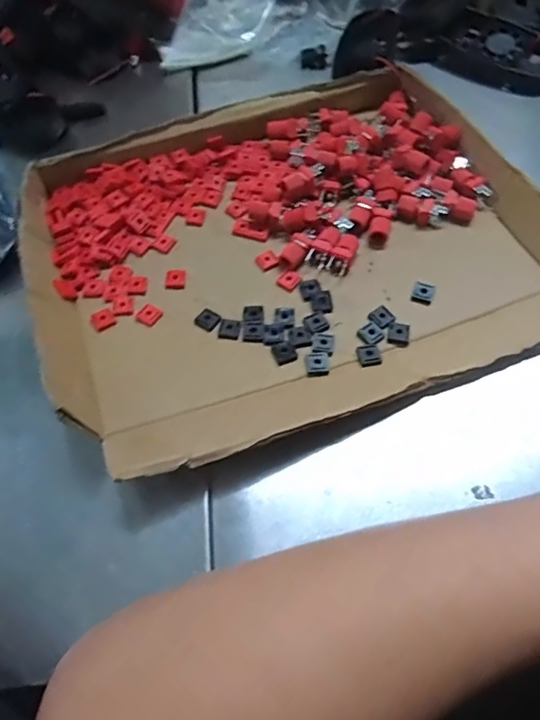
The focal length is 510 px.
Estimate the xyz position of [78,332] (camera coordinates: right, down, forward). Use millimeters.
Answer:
(-119, -17, 313)

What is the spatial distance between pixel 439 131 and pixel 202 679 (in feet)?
1.224

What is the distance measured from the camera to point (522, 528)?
0.222 m

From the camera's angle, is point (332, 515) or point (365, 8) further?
point (332, 515)

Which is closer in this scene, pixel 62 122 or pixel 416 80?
pixel 416 80

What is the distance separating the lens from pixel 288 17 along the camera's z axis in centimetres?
49.7

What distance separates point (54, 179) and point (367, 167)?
0.233 metres

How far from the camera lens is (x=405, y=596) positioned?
20.8 centimetres

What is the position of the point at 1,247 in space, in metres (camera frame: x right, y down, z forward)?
(-0.184, -0.077, 0.346)

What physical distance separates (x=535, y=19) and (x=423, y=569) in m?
0.498

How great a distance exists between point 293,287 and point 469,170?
0.162 metres

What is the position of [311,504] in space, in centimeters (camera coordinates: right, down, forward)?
(5.6, 19.2, 67.1)

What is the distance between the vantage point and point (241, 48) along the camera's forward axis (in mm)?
468

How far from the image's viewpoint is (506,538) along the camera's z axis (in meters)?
0.221

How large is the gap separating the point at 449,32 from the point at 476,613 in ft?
1.600

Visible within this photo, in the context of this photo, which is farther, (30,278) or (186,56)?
(186,56)

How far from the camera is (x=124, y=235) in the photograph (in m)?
0.358

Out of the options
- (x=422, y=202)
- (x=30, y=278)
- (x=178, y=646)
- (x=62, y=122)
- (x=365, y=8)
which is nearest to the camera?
(x=178, y=646)

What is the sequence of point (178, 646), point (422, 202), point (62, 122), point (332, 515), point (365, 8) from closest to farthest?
point (178, 646), point (422, 202), point (62, 122), point (365, 8), point (332, 515)

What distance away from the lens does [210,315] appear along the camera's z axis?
32.3 centimetres

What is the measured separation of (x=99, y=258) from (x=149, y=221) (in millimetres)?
46

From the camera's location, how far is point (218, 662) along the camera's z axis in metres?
0.182

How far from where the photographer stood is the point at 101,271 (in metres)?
0.347
